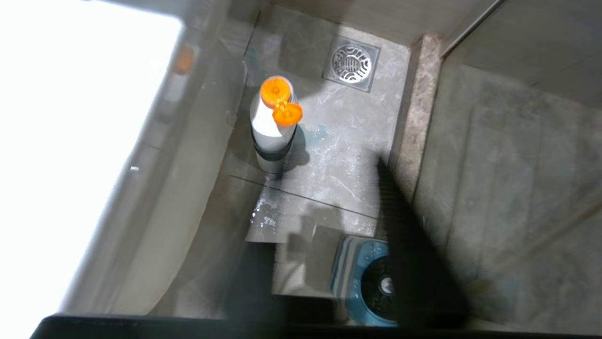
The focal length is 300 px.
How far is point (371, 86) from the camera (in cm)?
61.0
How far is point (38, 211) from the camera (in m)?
0.139
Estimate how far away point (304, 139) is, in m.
0.579
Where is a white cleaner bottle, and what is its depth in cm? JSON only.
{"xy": [276, 112], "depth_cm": 30.8}
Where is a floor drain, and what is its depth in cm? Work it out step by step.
Position in the image: (352, 60)
Edge pixels: (328, 55), (373, 70)
Span in pixels = √((373 - 328)² + (70 - 55)²) = 47 px
Physical span ≈ 9.7 cm
Depth = focal length · physical span / span in pixels = 300 · 9.7 / 47 = 61.9 cm
